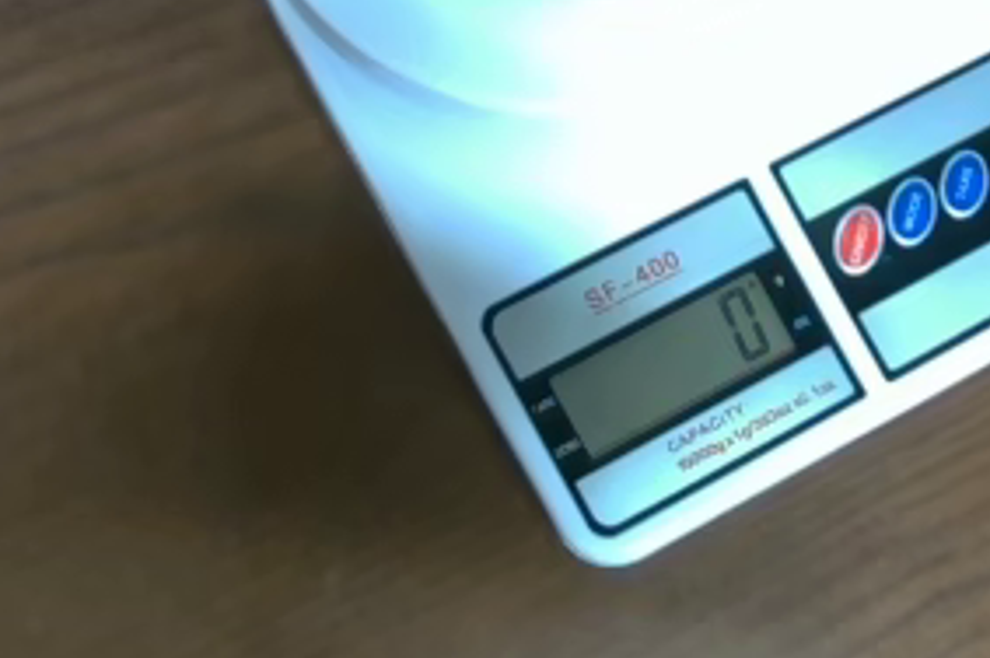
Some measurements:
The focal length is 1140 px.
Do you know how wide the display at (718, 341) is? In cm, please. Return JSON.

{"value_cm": 2.0}

